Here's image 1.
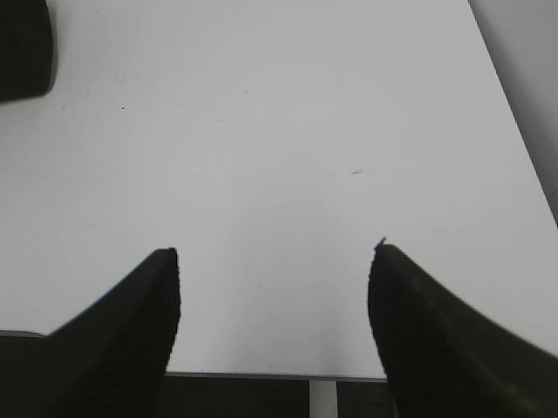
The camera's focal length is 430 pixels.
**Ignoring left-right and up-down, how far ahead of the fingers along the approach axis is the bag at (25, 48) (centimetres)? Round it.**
31 centimeters

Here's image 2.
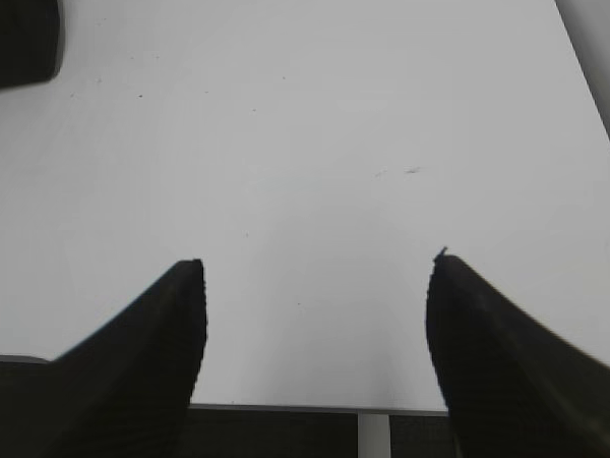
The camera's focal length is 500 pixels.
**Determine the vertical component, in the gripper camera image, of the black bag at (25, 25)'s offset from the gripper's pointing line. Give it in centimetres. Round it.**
Up 3 centimeters

